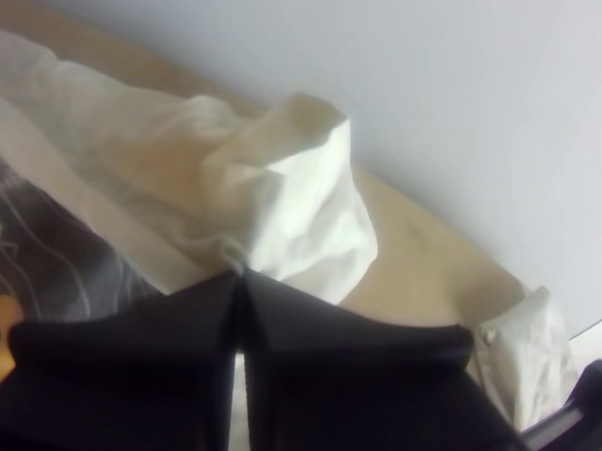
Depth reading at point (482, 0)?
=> ~0.26 m
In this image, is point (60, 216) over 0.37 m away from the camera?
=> no
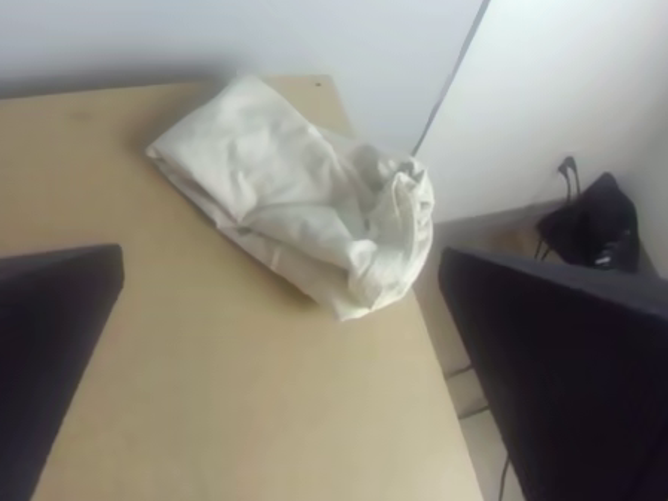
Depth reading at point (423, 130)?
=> ~1.01 m
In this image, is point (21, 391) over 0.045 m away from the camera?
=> yes
